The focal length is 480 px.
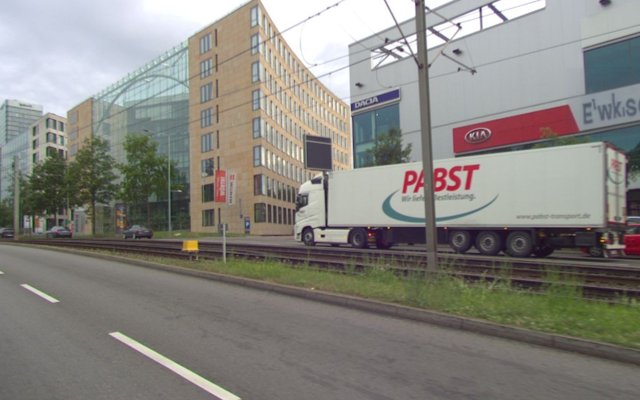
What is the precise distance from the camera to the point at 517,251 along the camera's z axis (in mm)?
17812

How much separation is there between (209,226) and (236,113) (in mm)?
15471

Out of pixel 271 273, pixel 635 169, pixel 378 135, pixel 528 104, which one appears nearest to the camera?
pixel 271 273

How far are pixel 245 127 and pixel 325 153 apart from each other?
93.3ft

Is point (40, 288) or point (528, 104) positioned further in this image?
point (528, 104)

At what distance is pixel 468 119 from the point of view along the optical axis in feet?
126

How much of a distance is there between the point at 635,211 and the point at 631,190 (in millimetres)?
679

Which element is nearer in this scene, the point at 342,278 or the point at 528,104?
the point at 342,278

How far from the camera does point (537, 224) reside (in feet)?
56.5

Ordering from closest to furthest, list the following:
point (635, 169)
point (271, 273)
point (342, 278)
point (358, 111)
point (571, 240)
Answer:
point (342, 278)
point (271, 273)
point (635, 169)
point (571, 240)
point (358, 111)

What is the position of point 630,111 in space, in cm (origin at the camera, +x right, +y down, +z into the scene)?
(1985, -551, 2962)

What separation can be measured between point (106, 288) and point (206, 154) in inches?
2318

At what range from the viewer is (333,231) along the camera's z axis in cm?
2501

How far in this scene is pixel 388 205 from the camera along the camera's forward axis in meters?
22.4

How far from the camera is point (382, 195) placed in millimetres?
22654

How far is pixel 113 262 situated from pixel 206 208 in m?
52.4

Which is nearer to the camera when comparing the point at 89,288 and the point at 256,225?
the point at 89,288

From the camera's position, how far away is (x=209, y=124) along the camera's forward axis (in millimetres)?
67102

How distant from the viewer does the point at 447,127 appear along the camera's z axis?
39880 mm

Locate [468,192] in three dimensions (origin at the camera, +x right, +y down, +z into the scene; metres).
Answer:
(6.13, -0.30, 19.40)

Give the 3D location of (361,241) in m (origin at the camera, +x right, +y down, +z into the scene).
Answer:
(2.04, 2.01, 23.44)

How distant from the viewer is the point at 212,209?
65653 mm

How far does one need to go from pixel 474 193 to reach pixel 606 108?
17926mm
